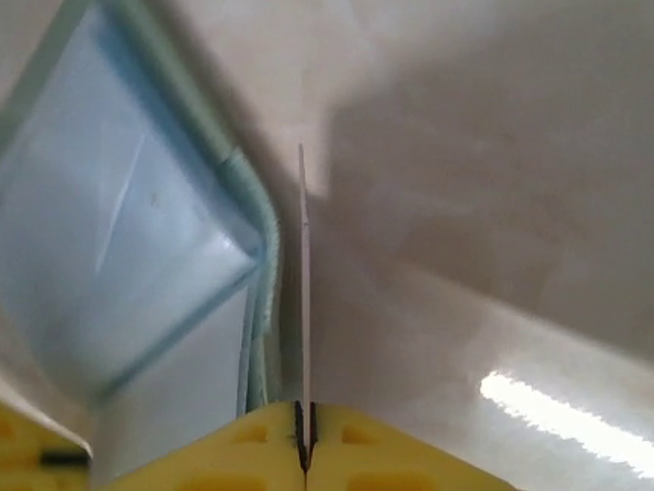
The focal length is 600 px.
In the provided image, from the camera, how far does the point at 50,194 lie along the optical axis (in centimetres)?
17.1

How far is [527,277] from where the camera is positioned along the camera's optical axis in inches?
4.36

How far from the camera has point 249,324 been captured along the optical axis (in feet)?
0.477

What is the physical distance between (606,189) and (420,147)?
3.3cm

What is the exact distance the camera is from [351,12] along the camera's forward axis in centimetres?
11.3

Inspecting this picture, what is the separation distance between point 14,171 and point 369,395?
4.96 inches

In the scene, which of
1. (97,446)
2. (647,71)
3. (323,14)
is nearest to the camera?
(647,71)

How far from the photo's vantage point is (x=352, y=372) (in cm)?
13.5

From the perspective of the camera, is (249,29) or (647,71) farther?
(249,29)

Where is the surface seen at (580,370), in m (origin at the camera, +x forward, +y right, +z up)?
(0.111, 0.046, -0.023)

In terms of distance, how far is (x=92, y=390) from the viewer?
0.184 m

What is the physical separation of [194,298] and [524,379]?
0.081m

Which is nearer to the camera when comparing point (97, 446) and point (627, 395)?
point (627, 395)

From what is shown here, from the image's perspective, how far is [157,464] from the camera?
0.072m

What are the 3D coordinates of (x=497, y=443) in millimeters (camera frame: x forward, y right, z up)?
(123, 34, -40)

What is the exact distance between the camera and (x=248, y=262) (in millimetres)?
140

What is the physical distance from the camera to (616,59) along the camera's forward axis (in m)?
0.094

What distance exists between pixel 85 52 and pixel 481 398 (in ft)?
0.409

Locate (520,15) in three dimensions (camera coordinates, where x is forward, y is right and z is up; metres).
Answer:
(0.099, 0.033, 0.039)

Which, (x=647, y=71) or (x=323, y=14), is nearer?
(x=647, y=71)

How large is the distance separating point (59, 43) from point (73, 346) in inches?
3.57

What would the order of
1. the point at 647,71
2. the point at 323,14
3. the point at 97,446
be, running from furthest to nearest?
the point at 97,446
the point at 323,14
the point at 647,71
